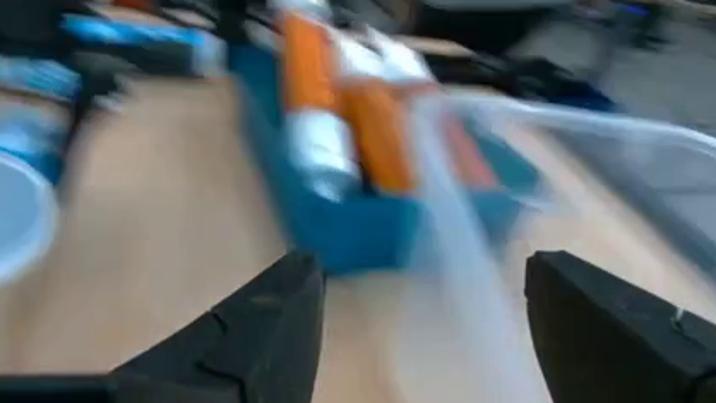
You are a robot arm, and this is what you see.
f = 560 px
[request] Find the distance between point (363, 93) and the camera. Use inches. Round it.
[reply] ~18 inches
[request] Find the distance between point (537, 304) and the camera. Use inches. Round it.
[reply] ~4 inches
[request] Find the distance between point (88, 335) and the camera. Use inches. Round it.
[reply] ~12 inches
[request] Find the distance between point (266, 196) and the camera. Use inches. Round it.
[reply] ~17 inches
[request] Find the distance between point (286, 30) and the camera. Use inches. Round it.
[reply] ~19 inches
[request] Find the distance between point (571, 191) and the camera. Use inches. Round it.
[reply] ~21 inches
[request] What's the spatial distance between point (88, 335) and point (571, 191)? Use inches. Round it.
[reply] ~17 inches
